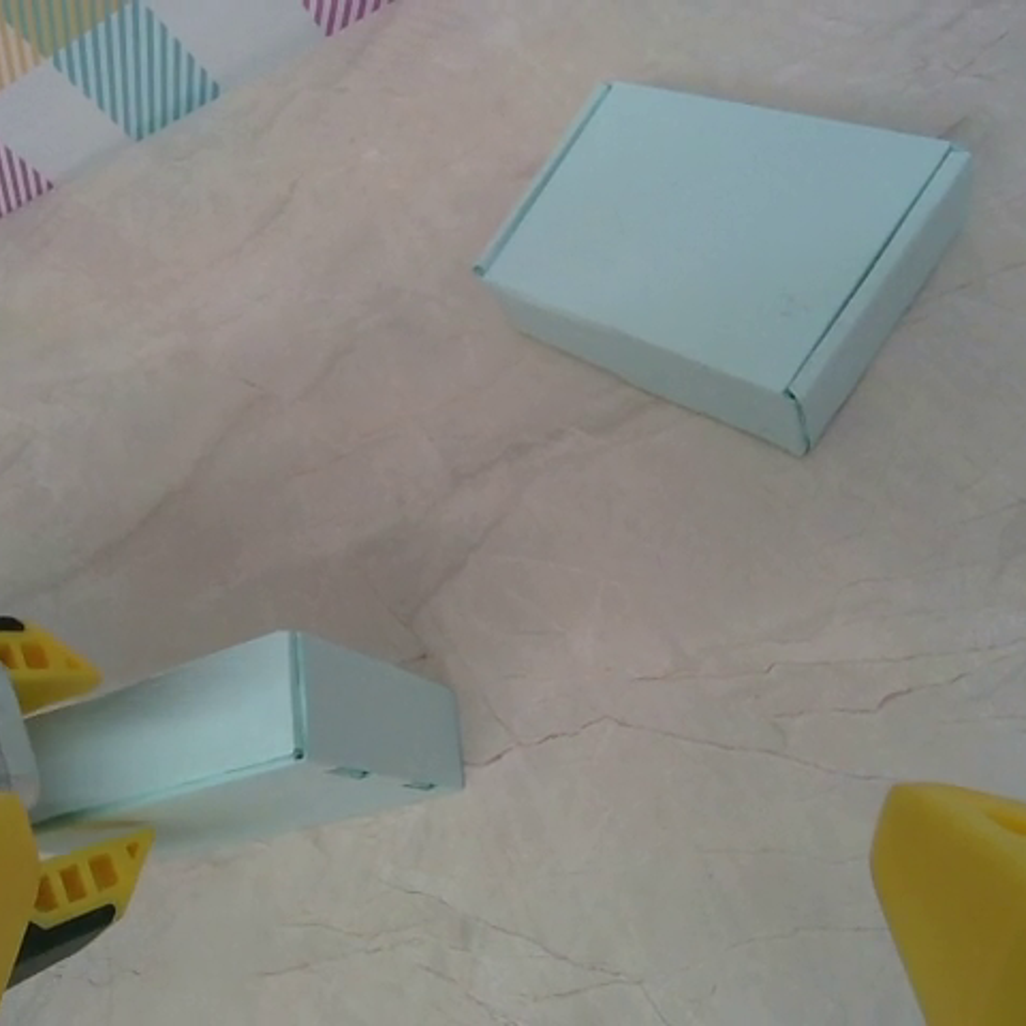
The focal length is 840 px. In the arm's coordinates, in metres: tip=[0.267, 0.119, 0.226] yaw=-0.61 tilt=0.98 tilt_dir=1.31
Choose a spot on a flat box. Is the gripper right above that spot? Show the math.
Flat box: at (736, 257)
Going straight down, the gripper lands at: (764, 876)
Offset right in the image ~ 0.031 m (measured in the arm's xy plane; from this camera angle, the point appears left of the landing spot)
Offset up in the image ~ 0.202 m
Image right, in the arm's axes = (cos(yaw), sin(yaw)) = (cos(-0.61), sin(-0.61)) = (0.820, -0.573)
Image up, in the arm's axes = (-sin(yaw), cos(yaw)) = (0.573, 0.820)
Move = offset right * image right + offset up * image up = 0.031 * (0.820, -0.573) + 0.202 * (0.573, 0.820) = (0.141, 0.148) m
New position = tip + move = (0.267, 0.119) + (0.141, 0.148) = (0.408, 0.267) m
Distance to move = sqrt(0.141**2 + 0.148**2) = 0.204 m
Lined up (within 0.02 m)? 0.204 >= 0.02, so no
